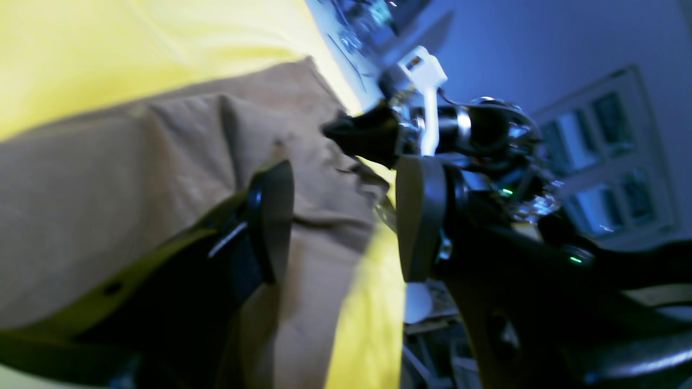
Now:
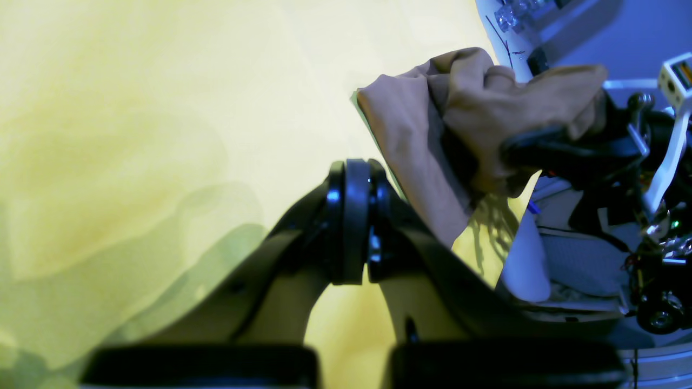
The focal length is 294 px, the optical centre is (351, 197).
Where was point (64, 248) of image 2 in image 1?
out of view
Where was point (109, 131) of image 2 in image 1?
out of view
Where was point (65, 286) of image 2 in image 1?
out of view
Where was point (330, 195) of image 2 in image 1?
moved
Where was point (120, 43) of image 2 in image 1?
out of view
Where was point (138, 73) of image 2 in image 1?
out of view
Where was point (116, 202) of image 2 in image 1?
out of view
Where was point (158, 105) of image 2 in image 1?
out of view
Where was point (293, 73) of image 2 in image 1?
out of view
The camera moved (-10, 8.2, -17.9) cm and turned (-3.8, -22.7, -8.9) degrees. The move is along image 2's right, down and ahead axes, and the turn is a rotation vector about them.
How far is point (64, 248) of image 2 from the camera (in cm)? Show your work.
In image 1: out of view, so can't triangulate
Depth ≈ 11.4 cm
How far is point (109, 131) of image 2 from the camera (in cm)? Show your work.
In image 1: out of view, so can't triangulate
Depth ≈ 13.3 cm
